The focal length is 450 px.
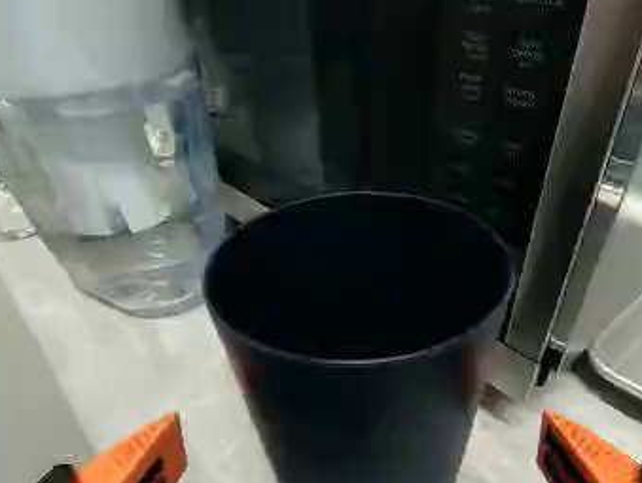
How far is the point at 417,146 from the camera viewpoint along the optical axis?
0.234 metres

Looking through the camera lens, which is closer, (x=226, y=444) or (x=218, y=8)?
(x=226, y=444)

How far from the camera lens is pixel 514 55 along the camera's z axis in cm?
17.9

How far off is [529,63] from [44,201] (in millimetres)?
323

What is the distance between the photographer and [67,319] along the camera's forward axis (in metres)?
0.389

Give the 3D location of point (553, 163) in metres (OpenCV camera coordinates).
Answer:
(0.092, -0.030, 0.179)

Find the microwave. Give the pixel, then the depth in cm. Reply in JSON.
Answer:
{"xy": [400, 19], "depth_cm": 21.7}

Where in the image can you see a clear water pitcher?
(93, 133)

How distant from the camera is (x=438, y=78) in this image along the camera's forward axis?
0.210m

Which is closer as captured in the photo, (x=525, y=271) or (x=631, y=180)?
(x=631, y=180)

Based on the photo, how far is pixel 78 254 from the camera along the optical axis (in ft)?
1.226

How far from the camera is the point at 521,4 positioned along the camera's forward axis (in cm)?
17.2

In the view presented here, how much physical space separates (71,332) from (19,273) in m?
0.123

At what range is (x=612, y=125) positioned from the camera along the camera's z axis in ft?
0.525

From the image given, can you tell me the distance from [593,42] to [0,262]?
0.524m

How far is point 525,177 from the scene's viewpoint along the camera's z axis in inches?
7.54

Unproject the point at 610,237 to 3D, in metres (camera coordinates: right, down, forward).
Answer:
(0.131, -0.002, 0.197)

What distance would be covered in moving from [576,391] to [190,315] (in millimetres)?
299

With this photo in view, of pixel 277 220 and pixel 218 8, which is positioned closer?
pixel 277 220
